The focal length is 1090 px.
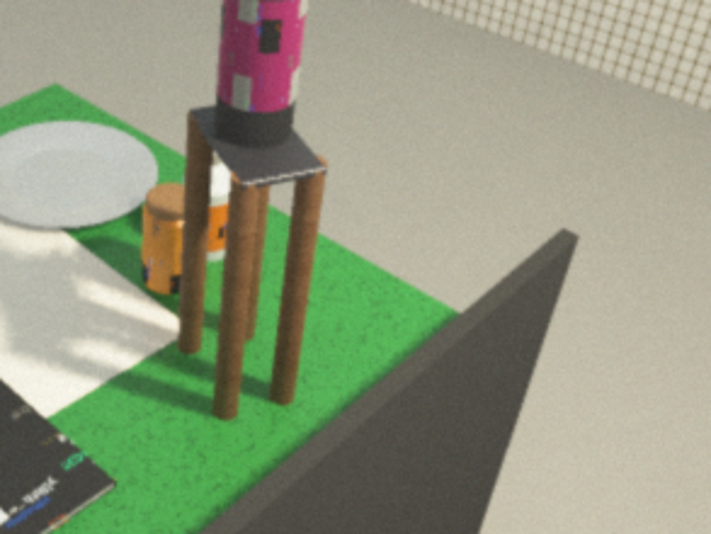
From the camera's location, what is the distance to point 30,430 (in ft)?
3.620

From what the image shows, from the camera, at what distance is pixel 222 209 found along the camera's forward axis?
52.48 inches

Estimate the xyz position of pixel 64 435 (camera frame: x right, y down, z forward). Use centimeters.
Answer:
(-30.3, 17.7, 110.6)

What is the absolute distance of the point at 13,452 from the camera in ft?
3.536

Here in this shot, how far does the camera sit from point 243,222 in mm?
1004

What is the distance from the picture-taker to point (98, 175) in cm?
148.1

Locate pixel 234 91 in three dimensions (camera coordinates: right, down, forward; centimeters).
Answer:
(-11.1, -16.1, 98.9)

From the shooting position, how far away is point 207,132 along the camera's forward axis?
1.034 m

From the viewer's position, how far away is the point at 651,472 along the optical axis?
97.04 inches

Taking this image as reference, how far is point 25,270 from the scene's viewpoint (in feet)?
4.305

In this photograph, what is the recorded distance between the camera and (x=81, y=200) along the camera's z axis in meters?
1.433
